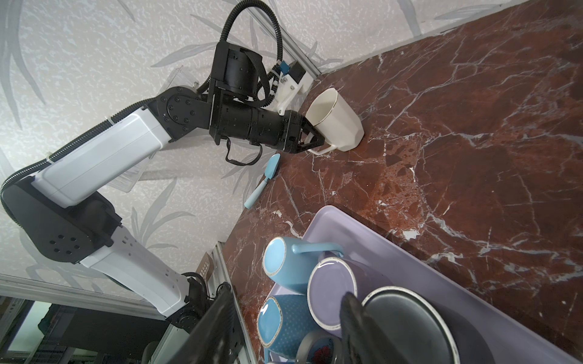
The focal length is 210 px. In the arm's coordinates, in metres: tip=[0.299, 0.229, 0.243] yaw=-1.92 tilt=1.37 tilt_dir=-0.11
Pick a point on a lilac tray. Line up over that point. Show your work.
Lilac tray: pixel (517, 345)
Where the gripper would land: (412, 342)
Gap right in the image ≈ 0.052 m
Gap up in the image ≈ 0.002 m
Image right, in the arm's axes = (cos(yaw), sin(yaw)) = (cos(-1.92), sin(-1.92)) = (-0.342, -0.940)
Image up, in the arm's axes = (-sin(yaw), cos(yaw)) = (0.940, -0.342)
Move = gap right × image right + gap up × image up = 0.052 × (-0.342, -0.940) + 0.002 × (0.940, -0.342) = (-0.016, -0.050) m
Goal = tip + move = (0.299, 0.229) + (-0.016, -0.050) = (0.283, 0.179) m
Length of the move = √((-0.016)² + (-0.050)²) = 0.052 m
Lined up before moving (within 0.02 m)? 0.052 ≥ 0.02, so no
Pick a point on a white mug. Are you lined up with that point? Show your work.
White mug: pixel (331, 114)
Where the gripper would land: (412, 342)
Gap right in the image ≈ 0.003 m
Gap up in the image ≈ 0.319 m
Image right, in the arm's axes = (cos(yaw), sin(yaw)) = (cos(-1.92), sin(-1.92)) = (-0.342, -0.940)
Image up, in the arm's axes = (-sin(yaw), cos(yaw)) = (0.940, -0.342)
Move = gap right × image right + gap up × image up = 0.003 × (-0.342, -0.940) + 0.319 × (0.940, -0.342) = (0.299, -0.112) m
Goal = tip + move = (0.299, 0.229) + (0.299, -0.112) = (0.598, 0.117) m
Length of the move = √(0.299² + (-0.112)²) = 0.319 m
Lined up (within 0.02 m)? 0.319 ≥ 0.02, so no
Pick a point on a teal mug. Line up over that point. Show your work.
Teal mug: pixel (290, 255)
Where the gripper would land: (412, 342)
Gap right in the image ≈ -0.129 m
Gap up in the image ≈ 0.115 m
Image right, in the arm's axes = (cos(yaw), sin(yaw)) = (cos(-1.92), sin(-1.92)) = (-0.342, -0.940)
Image up, in the arm's axes = (-sin(yaw), cos(yaw)) = (0.940, -0.342)
Move = gap right × image right + gap up × image up = -0.129 × (-0.342, -0.940) + 0.115 × (0.940, -0.342) = (0.152, 0.082) m
Goal = tip + move = (0.299, 0.229) + (0.152, 0.082) = (0.451, 0.311) m
Length of the move = √(0.152² + 0.082²) = 0.173 m
Lined up before moving (within 0.02 m)? 0.173 ≥ 0.02, so no
